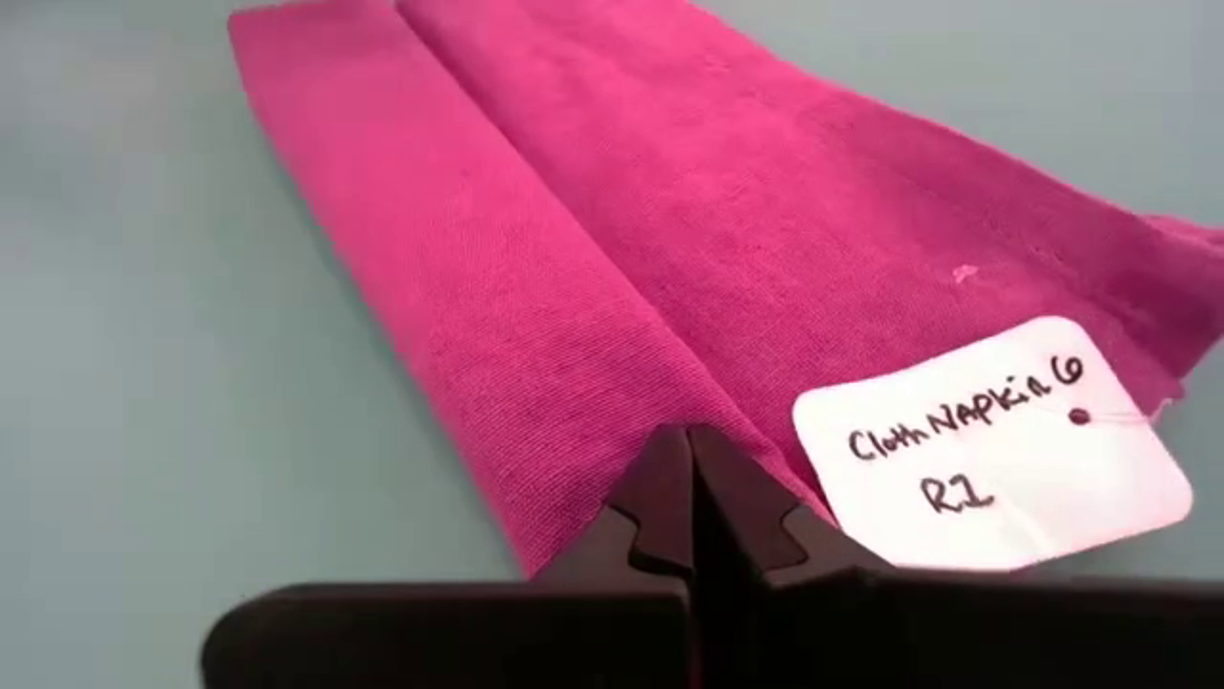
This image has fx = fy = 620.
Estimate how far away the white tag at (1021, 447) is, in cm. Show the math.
True size: about 5.9 cm
Opposite edges: (832, 507), (1138, 410)
Size in the image = sqrt((1138 - 832)^2 + (507 - 410)^2) = 321 px
Distance from the camera = focal length * true size / size in the image = 620 * 5.9 / 321 = 11.4 cm
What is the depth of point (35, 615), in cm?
12.0
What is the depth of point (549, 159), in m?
0.157
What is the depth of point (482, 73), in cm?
17.3
